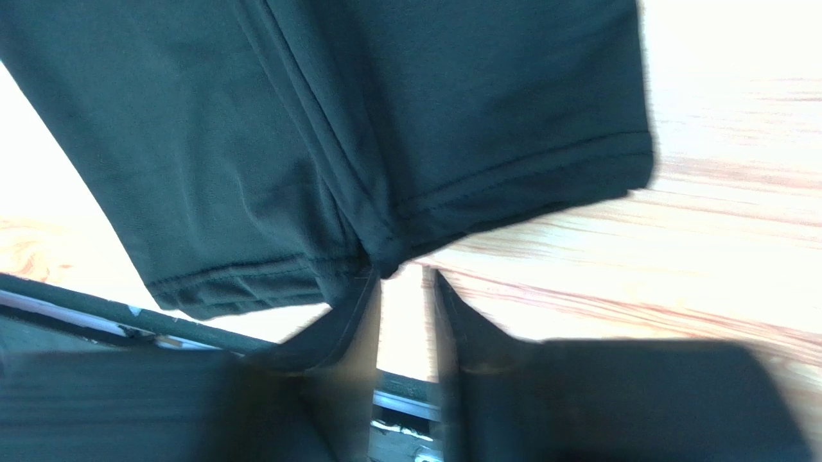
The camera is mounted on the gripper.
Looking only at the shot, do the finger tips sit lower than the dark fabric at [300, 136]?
yes
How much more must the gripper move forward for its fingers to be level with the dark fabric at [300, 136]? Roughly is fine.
approx. 44mm
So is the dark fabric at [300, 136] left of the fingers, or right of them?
left
